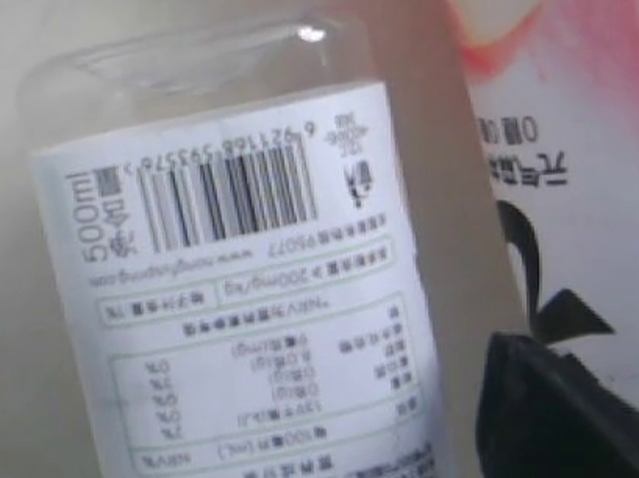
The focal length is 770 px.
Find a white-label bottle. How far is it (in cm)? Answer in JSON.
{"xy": [266, 358], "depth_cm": 11.6}
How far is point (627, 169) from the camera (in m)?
0.119
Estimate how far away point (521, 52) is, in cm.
12.6
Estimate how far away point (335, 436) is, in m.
0.118
